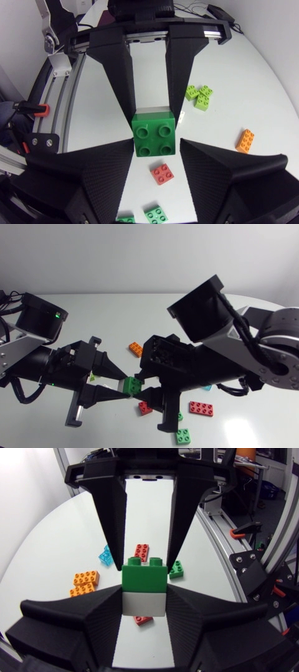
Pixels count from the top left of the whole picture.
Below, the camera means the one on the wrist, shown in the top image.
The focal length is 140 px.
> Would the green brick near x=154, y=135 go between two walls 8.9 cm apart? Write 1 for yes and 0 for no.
1
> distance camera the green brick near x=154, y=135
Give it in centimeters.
13
